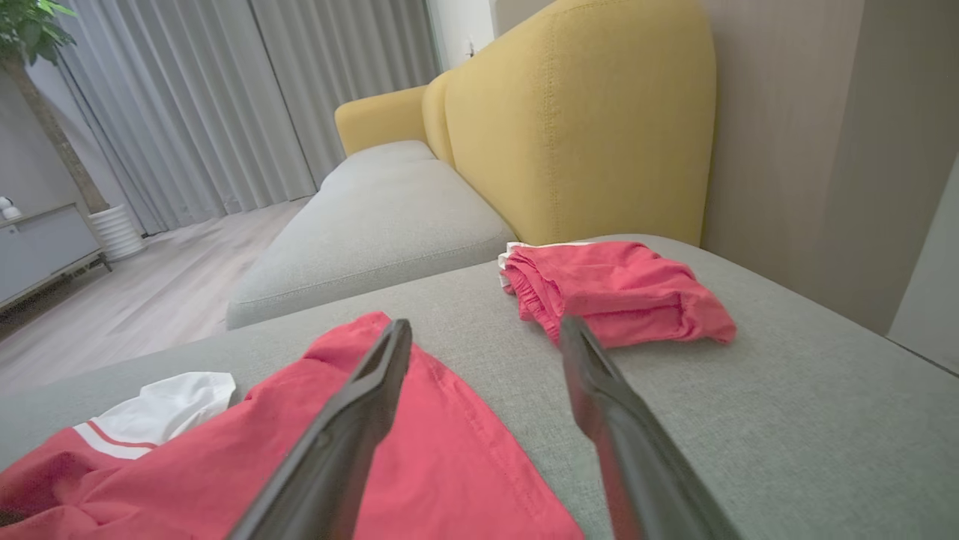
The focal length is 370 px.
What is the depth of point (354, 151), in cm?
276.5
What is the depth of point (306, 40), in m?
3.095
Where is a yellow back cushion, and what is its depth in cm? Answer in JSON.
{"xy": [581, 100], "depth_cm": 52.6}
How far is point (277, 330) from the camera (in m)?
0.408
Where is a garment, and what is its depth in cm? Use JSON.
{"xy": [640, 301], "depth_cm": 26.2}
